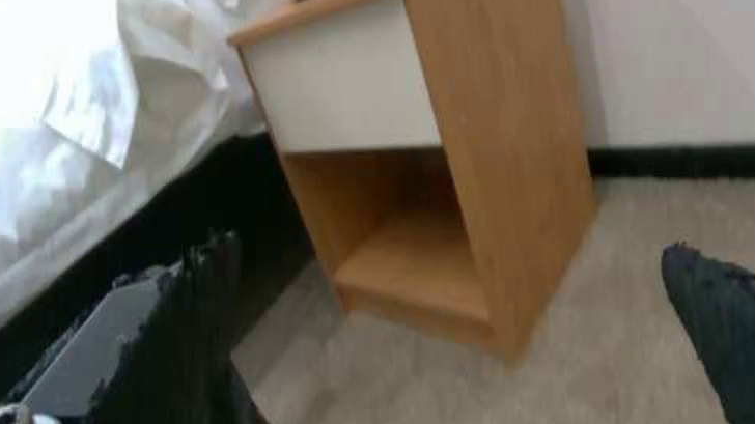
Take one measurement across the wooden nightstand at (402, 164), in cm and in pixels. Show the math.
Real size ≈ 50.3 cm
Edges: (300, 206), (576, 94)
Apparent size = √((576 − 300)² + (206 − 94)²) = 298 px
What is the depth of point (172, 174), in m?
0.800
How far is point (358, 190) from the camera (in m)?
1.017
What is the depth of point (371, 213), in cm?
104.7
